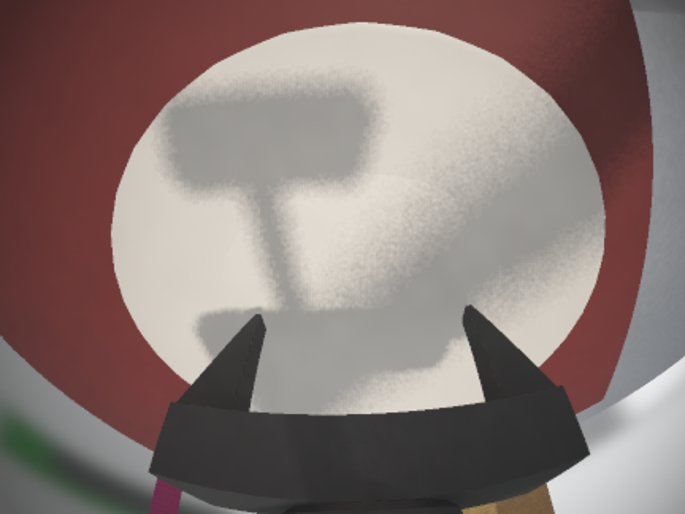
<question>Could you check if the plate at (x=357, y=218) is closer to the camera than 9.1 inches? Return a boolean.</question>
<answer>true</answer>
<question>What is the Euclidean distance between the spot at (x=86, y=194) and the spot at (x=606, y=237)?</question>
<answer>11.1 inches</answer>
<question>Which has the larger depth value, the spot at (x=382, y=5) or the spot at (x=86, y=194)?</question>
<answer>the spot at (x=86, y=194)</answer>
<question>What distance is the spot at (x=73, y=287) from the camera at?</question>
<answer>6.1 inches</answer>
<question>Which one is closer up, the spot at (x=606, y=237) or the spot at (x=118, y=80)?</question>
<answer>the spot at (x=118, y=80)</answer>
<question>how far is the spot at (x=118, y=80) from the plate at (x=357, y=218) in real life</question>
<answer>4.7 inches</answer>
